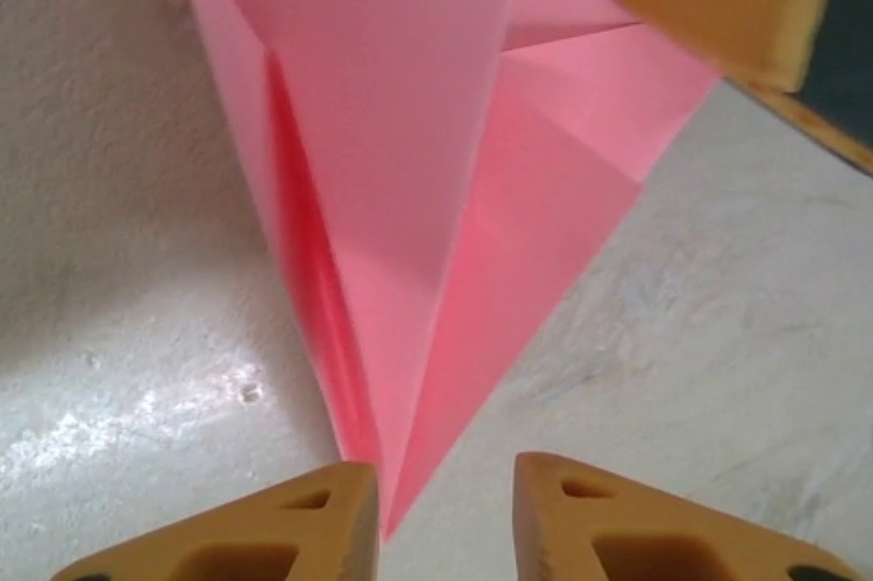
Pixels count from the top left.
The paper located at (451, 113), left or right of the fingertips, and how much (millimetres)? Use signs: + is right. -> +2
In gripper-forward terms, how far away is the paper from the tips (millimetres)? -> 52
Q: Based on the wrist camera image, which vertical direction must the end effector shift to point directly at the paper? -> up
